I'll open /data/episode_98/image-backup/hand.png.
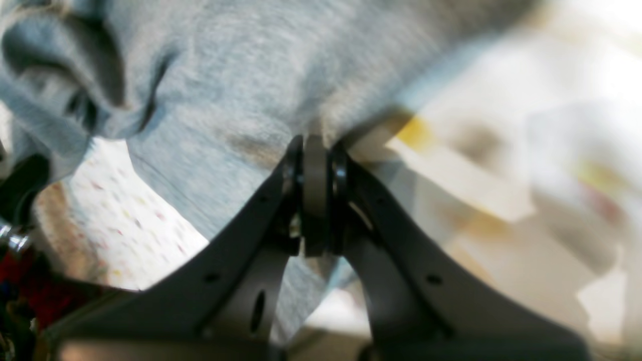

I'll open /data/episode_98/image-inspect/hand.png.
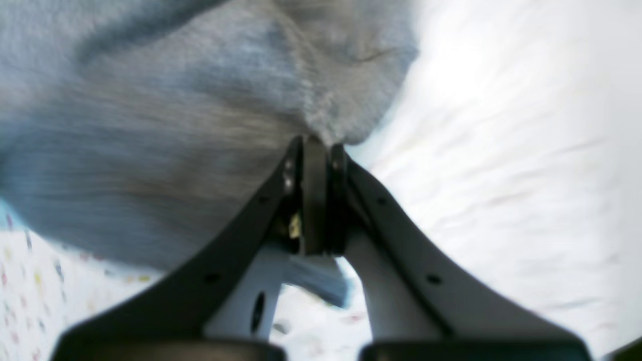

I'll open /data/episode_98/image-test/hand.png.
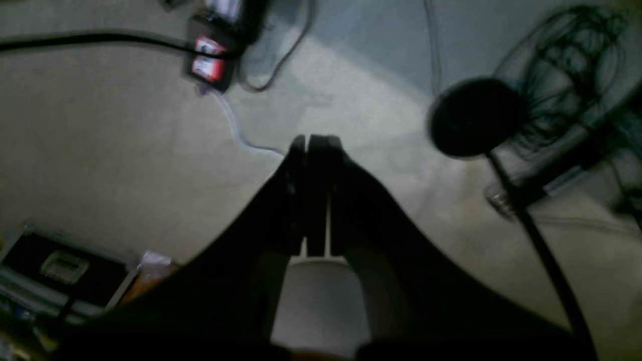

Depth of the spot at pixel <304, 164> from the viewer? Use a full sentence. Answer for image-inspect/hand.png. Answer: The spot at pixel <304, 164> sits 0.10 m from the camera.
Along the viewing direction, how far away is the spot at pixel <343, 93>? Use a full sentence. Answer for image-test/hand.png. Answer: The spot at pixel <343, 93> appears at a camera distance of 0.30 m.
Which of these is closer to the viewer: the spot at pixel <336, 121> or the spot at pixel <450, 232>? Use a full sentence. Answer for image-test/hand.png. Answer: Checking the spot at pixel <336, 121> against the spot at pixel <450, 232>, the one with less depth is the spot at pixel <336, 121>.
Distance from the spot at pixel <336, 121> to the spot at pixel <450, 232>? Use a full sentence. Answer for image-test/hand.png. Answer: The segment joining the spot at pixel <450, 232> and the spot at pixel <336, 121> has a length of 0.24 m.
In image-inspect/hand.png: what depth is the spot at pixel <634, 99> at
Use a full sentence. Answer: The z-distance from the camera to the spot at pixel <634, 99> is 0.20 m.
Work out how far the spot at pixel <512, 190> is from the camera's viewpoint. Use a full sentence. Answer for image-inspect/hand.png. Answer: Relative to the camera, the spot at pixel <512, 190> sits at a depth of 0.21 m.
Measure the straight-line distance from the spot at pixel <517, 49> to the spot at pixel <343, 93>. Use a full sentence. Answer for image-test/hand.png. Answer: A straight line from the spot at pixel <517, 49> to the spot at pixel <343, 93> would be 0.17 m long.
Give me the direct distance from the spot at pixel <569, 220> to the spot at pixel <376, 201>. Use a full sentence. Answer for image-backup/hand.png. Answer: Measured point to point, the spot at pixel <569, 220> and the spot at pixel <376, 201> are 0.06 m apart.
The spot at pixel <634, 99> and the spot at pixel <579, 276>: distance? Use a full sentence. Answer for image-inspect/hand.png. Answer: From the spot at pixel <634, 99> to the spot at pixel <579, 276> it is 0.14 m.
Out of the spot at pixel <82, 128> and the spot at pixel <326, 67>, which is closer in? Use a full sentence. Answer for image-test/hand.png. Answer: The nearer to the camera, of the spot at pixel <82, 128> and the spot at pixel <326, 67>, is the spot at pixel <326, 67>.
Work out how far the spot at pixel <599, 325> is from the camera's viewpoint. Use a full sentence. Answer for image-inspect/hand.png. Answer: Relative to the camera, the spot at pixel <599, 325> sits at a depth of 0.21 m.
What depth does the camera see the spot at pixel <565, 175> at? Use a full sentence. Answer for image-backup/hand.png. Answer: The distance between the lens and the spot at pixel <565, 175> is 0.08 m.
